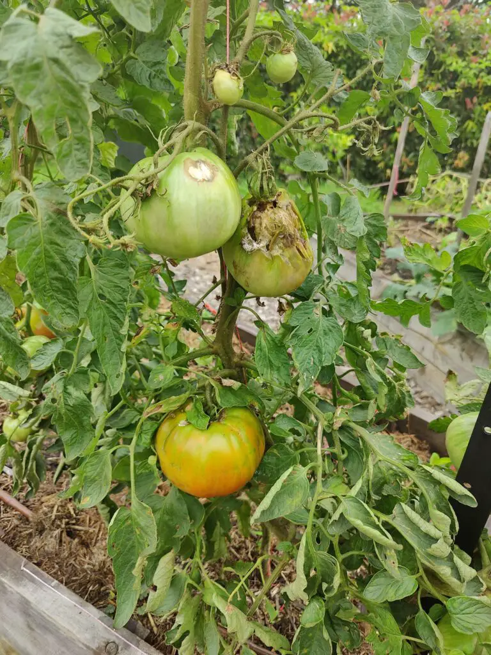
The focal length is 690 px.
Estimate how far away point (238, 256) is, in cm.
53.1
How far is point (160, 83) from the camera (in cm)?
60.7
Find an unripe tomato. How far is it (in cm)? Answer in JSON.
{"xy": [185, 206], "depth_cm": 46.2}
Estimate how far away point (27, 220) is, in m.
0.471
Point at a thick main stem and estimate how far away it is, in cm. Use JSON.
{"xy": [226, 325], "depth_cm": 63.2}
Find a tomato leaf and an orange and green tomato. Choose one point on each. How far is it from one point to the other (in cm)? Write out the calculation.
Tomato leaf: pixel (107, 311), depth: about 51.0 cm
Orange and green tomato: pixel (210, 452), depth: about 58.0 cm
Gap across the image: about 13.6 cm
Depth gap = 58.0 - 51.0 = 7.0 cm
Straight-line distance = sqrt(gap across the image^2 + depth gap^2) = sqrt(13.6^2 + 7.0^2) = 15.3 cm
